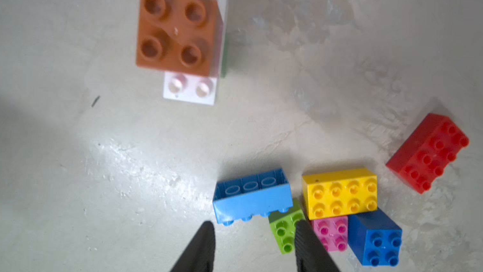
Only counting the approach direction, the pink brick located at [330, 229] is forward of the fingertip plane by 7.1 cm.
The forward offset of the yellow brick located at [340, 192] from the gripper's fingertips along the approach axis is 8.0 cm.
In the photo, the yellow brick located at [340, 192] is found to the right of the gripper.
The lateral correction needed for the pink brick located at [330, 229] is to the right.
